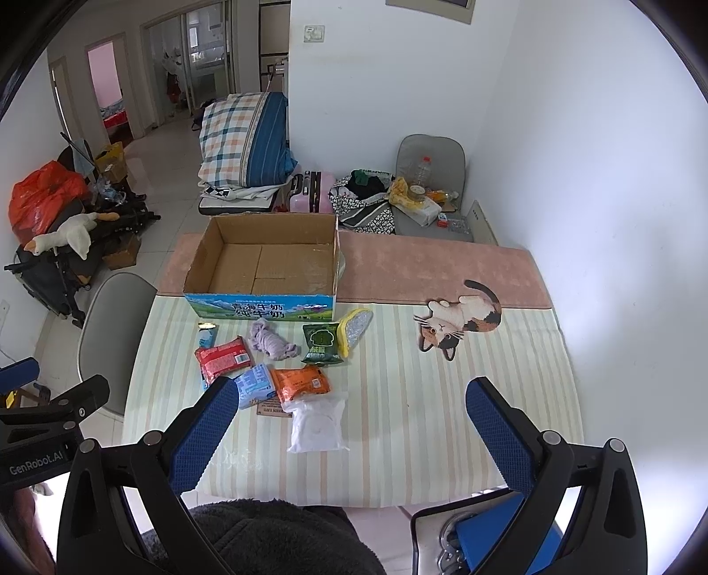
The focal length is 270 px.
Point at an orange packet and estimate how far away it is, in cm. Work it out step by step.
Location: (301, 383)
Edges: (274, 386), (324, 374)
Apparent size = sqrt((324 - 274)^2 + (386 - 374)^2) = 51 px
Physical size ≈ 10.3 cm
Depth = focal length * physical size / apparent size = 270 * 10.3 / 51 = 54.5 cm
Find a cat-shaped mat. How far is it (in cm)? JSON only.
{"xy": [460, 319], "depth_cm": 65.4}
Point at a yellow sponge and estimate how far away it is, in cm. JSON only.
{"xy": [354, 330], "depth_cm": 61.1}
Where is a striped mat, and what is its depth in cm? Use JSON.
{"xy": [421, 398], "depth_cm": 53.5}
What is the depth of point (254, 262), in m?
0.687
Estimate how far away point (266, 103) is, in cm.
109.8
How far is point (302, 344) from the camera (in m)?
0.582
